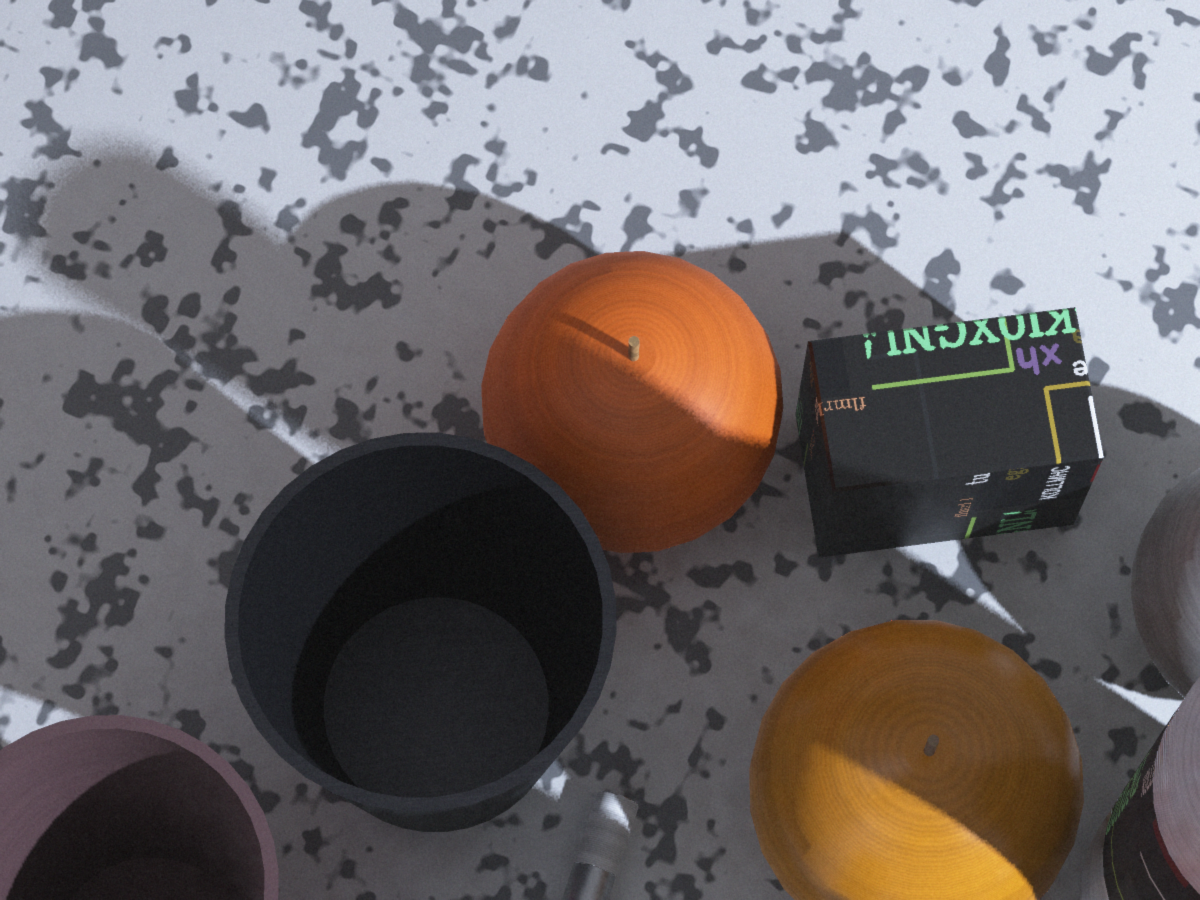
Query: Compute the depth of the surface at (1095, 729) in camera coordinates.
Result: Somewhere near 85.3 centimetres.
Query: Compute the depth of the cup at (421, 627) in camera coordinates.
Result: Somewhere near 85.6 centimetres.
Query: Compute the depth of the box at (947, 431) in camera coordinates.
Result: Somewhere near 81.7 centimetres.
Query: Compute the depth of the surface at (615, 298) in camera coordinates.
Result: Somewhere near 81.8 centimetres.
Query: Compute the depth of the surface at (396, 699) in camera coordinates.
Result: Somewhere near 85.1 centimetres.
